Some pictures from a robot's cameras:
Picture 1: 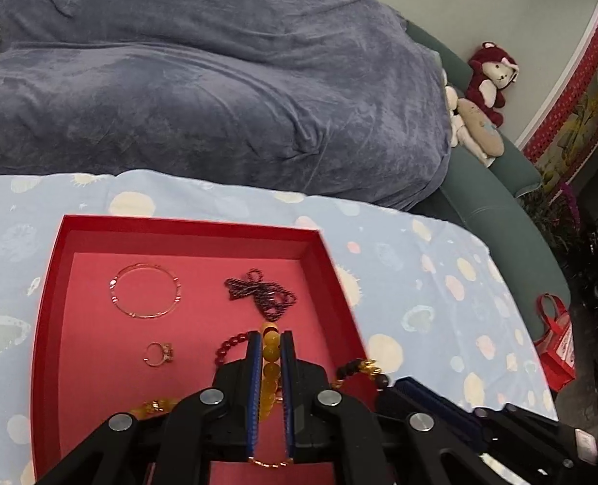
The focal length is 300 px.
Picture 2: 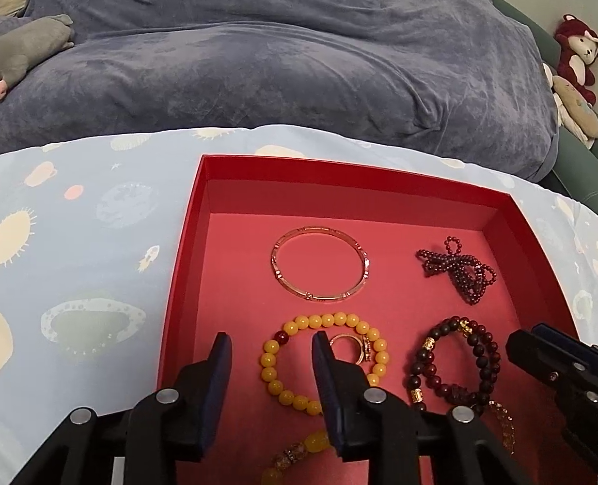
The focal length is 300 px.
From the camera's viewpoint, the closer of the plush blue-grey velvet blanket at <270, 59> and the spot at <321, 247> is the spot at <321, 247>.
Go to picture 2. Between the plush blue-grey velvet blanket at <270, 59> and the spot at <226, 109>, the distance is 16 centimetres.
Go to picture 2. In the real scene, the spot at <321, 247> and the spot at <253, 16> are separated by 95 centimetres, point to point.
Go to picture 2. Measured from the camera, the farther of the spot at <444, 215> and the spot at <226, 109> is the spot at <226, 109>.
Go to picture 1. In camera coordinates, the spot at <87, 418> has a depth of 14 centimetres.
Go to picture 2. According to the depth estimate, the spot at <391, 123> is 69 centimetres from the camera.
